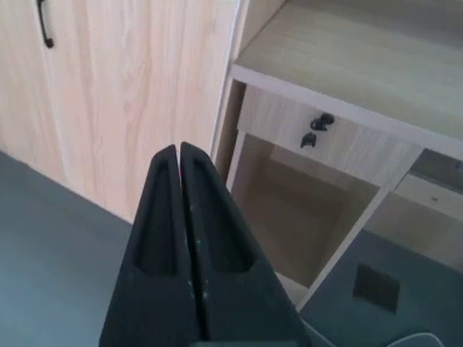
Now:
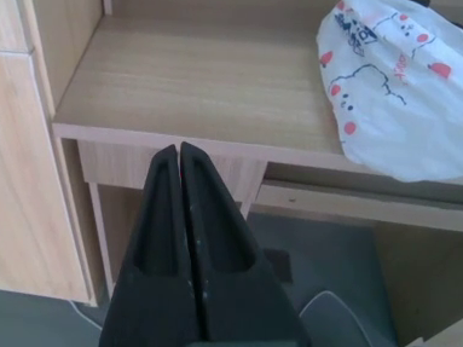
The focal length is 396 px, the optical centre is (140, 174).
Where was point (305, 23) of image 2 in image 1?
out of view
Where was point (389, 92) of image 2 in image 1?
out of view
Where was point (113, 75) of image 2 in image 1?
[293, 41]
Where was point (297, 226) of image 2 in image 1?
[418, 262]
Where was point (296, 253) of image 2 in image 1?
[409, 286]
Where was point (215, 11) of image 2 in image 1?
[407, 10]
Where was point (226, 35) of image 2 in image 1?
[413, 33]
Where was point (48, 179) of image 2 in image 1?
[208, 117]
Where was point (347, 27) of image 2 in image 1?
out of view
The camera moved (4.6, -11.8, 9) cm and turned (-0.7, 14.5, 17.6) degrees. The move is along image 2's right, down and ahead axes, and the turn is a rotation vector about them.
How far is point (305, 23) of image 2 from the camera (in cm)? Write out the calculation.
Match in image 1: out of view, so can't triangulate
Depth ~ 67.7 cm
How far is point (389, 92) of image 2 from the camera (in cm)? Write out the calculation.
Match in image 1: out of view, so can't triangulate
Depth ~ 46.0 cm
